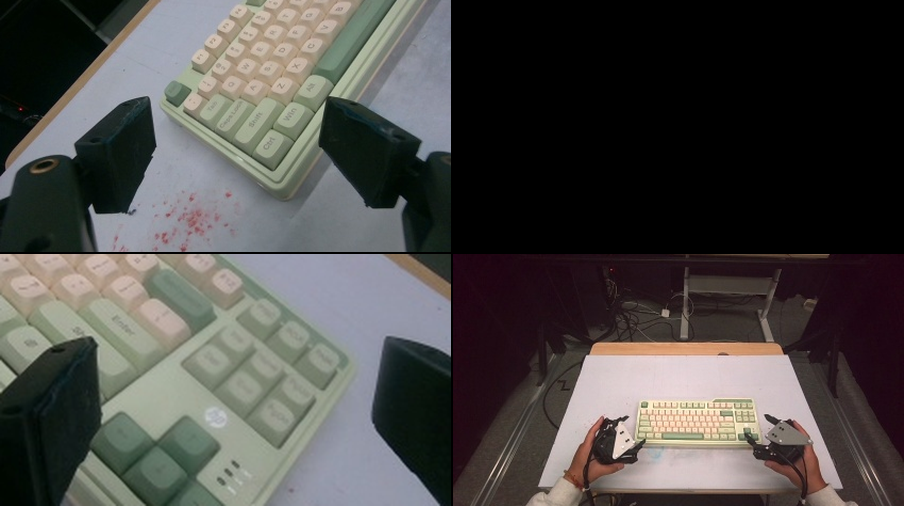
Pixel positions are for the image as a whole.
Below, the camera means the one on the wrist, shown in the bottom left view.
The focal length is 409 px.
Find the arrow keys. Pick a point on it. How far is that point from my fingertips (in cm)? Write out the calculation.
Where the fingertips would meet: at (236, 374), depth ≈ 11.2 cm
Arrow keys: at (160, 467), depth ≈ 14.7 cm
Ahead = object depth - fingertip depth = 14.7 - 11.2 = 3.5 cm
Right of the fingertips ≈ -2.5 cm
Down from the fingertips ≈ 3.6 cm
Distance = √(ahead² + right² + down²) = √(3.5² + (-2.5)² + 3.6²) = 5.6 cm
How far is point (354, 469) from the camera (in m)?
0.22
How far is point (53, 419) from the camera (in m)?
0.07
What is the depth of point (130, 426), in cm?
15.5
